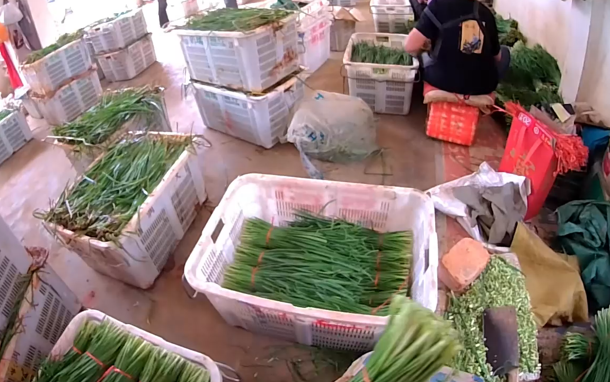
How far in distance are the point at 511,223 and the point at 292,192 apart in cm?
96.3

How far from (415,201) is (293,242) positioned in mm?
434

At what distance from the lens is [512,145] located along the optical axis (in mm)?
1318

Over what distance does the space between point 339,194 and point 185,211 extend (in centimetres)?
70.0

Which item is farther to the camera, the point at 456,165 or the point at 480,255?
the point at 456,165

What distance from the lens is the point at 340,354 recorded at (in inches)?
38.86

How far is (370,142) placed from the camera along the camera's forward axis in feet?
5.845

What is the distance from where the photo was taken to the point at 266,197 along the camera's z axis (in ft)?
3.910

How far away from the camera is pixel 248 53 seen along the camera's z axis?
57.02 inches

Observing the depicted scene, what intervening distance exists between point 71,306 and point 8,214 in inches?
50.54

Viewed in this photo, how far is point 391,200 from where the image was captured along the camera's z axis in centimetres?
108.7

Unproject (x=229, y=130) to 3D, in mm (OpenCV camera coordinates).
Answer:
(-464, -369, 1934)

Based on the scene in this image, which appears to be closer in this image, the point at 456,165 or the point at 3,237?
the point at 3,237

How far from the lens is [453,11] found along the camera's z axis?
4.401 ft

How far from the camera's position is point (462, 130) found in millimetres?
1778

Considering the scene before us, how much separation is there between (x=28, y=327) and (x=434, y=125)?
217.9 cm

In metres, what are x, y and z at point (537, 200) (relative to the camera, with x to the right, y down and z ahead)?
(1.138, 0.084, 1.278)

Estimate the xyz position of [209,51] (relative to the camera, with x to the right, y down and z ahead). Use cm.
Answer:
(-50.2, -75.2, 159.1)

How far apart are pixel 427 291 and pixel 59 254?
64.58 inches

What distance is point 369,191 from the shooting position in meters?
1.074
